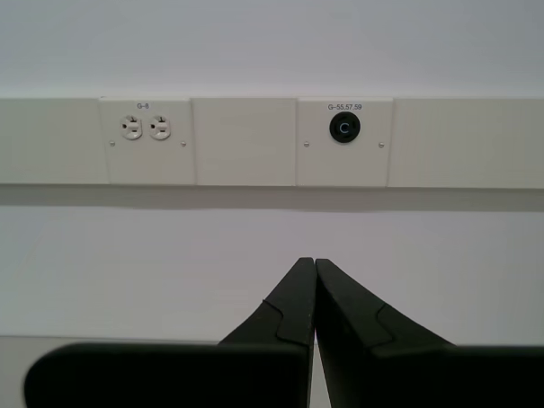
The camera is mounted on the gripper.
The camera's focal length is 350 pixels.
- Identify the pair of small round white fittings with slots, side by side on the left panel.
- Electrical outlets
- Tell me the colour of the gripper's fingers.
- The gripper's fingers are black.
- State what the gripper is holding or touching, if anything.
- Nothing
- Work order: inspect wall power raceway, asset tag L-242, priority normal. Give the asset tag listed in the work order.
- L-242
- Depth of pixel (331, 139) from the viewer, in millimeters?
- 458 mm
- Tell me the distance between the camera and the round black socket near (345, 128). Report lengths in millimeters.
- 452 mm
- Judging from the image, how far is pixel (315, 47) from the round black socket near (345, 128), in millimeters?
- 113 mm
